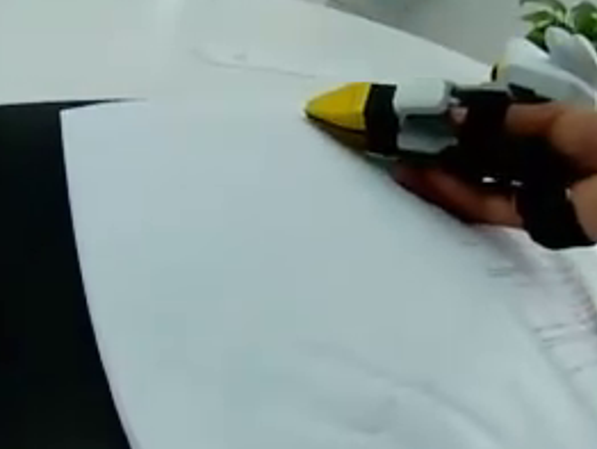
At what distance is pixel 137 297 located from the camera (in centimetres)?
16.7

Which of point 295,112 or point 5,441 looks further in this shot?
point 295,112

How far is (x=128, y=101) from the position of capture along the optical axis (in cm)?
30.7

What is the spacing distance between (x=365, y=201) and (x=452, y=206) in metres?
0.057

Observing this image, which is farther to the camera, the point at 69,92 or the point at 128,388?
the point at 69,92

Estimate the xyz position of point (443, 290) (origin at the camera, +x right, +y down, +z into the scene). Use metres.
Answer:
(0.070, 0.030, 0.224)

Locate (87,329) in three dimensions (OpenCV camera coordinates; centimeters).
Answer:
(-7.2, 3.3, 15.0)

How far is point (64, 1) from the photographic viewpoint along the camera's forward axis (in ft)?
1.758

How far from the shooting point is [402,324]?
0.195m

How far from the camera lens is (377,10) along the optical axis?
323.1 centimetres

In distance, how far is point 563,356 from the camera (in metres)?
0.214

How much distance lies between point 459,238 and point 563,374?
0.102 metres

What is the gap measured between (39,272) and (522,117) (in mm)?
247

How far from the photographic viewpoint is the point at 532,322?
228 millimetres

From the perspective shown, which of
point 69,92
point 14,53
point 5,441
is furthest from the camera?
point 14,53

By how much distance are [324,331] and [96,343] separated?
8.4 cm

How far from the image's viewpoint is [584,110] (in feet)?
0.738

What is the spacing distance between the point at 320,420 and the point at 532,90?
9.00 inches

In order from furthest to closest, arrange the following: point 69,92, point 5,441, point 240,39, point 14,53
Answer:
point 240,39
point 14,53
point 69,92
point 5,441

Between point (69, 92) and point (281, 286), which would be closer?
point (281, 286)

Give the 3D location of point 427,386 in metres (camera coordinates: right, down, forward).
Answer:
(0.049, 0.060, 0.170)

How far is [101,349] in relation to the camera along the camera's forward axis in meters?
0.144

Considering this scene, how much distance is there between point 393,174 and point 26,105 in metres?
0.240
